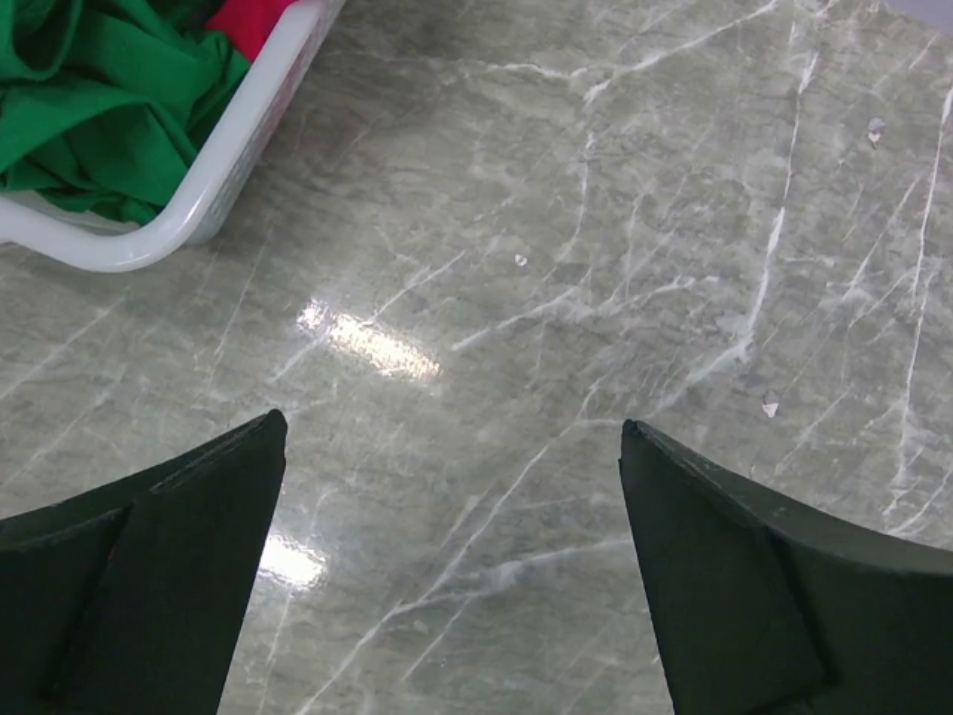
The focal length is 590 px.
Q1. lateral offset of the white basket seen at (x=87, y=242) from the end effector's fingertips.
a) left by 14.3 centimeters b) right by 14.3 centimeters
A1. a

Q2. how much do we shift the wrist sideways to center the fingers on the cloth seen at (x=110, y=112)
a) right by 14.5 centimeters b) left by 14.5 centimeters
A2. b

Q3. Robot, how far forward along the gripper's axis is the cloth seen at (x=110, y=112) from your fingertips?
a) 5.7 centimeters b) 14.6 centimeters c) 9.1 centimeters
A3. b

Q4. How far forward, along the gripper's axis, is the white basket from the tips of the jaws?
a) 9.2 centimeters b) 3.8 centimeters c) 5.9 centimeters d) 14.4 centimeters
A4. a

